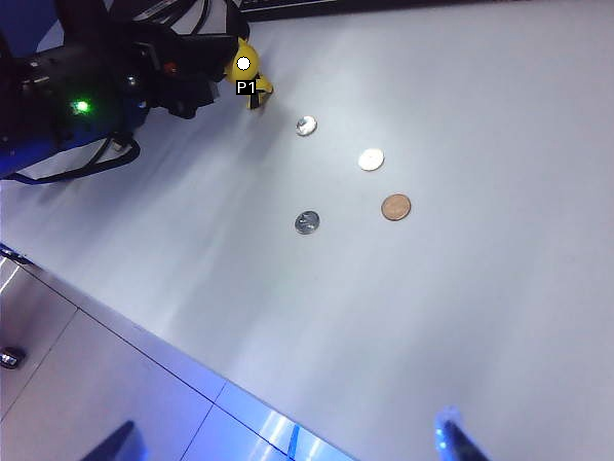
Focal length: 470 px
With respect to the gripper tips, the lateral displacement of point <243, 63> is 7.0 centimetres left.
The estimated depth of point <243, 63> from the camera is 37.3 centimetres.
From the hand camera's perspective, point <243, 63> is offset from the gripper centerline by 0.9 centimetres up.
